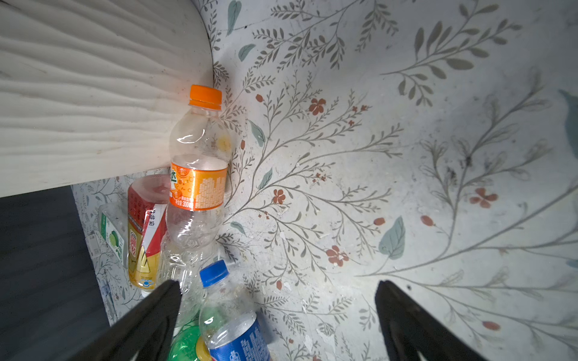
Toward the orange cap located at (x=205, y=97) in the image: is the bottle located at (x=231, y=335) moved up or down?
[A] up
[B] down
[A] up

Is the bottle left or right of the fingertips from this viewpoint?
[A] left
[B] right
[A] left

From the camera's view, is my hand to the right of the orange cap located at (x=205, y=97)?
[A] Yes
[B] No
[A] Yes

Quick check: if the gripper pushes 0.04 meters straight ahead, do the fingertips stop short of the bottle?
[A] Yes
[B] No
[A] Yes

